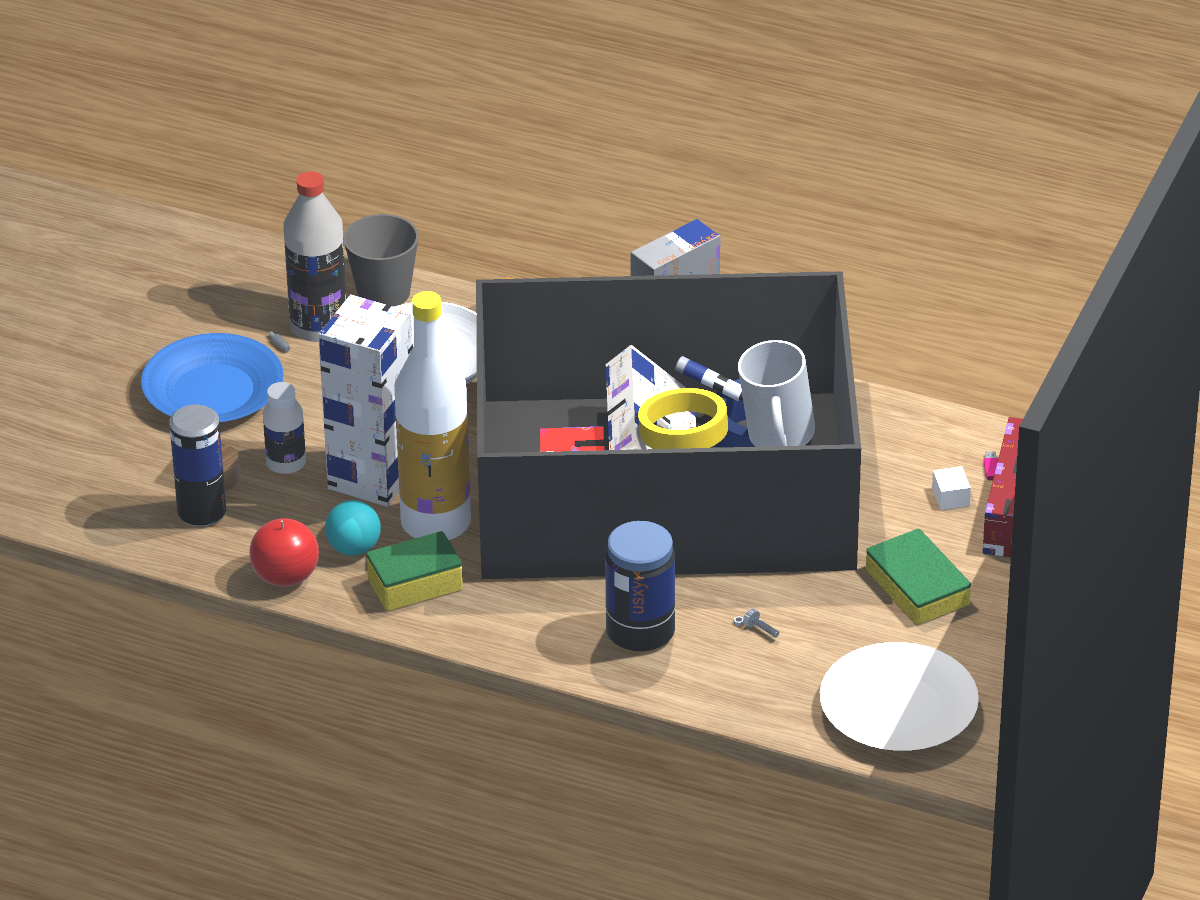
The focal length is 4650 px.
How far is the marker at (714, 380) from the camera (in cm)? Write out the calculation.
Real size ≈ 8.0 cm
Edge pixels: (677, 362), (741, 394)
Size in pixels = √((741 − 677)² + (394 − 362)²) = 72 px
Distance = focal length × real size / size in pixels = 4650 × 8.0 / 72 = 516.7 cm
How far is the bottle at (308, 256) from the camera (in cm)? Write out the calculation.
Real size ≈ 6.5 cm
Edge pixels: (285, 258), (343, 254)
Size in pixels = √((343 − 285)² + (258 − 254)²) = 58 px
Distance = focal length × real size / size in pixels = 4650 × 6.5 / 58 = 521.1 cm
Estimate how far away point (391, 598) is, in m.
4.898
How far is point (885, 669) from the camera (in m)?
4.821
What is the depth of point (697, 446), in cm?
493.3
